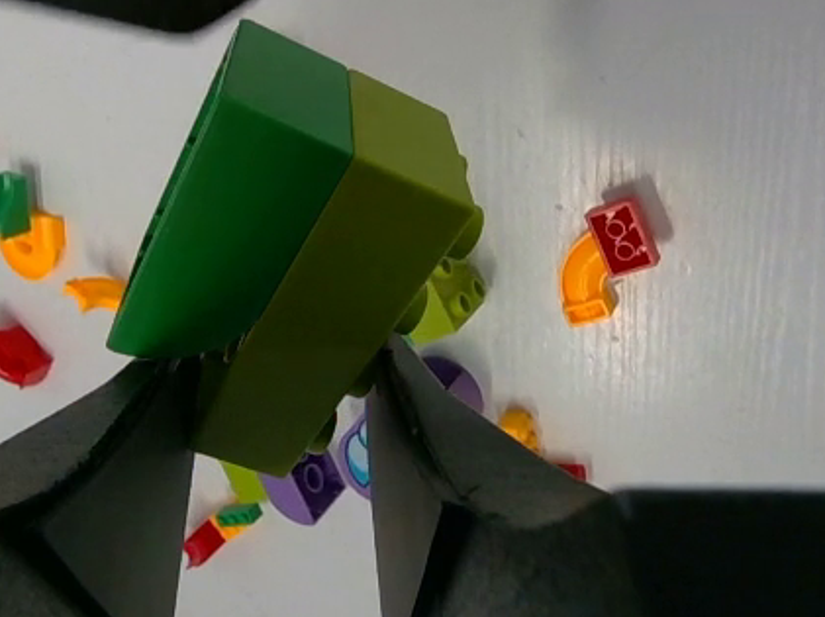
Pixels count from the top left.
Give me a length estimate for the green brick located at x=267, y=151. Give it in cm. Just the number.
5.2
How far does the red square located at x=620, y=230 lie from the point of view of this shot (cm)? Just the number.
25.6
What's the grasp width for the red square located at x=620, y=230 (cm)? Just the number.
1.7
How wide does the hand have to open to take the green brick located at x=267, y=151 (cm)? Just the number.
2.0
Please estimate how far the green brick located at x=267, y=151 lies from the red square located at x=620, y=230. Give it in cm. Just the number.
18.9
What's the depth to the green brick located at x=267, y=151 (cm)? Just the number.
10.0
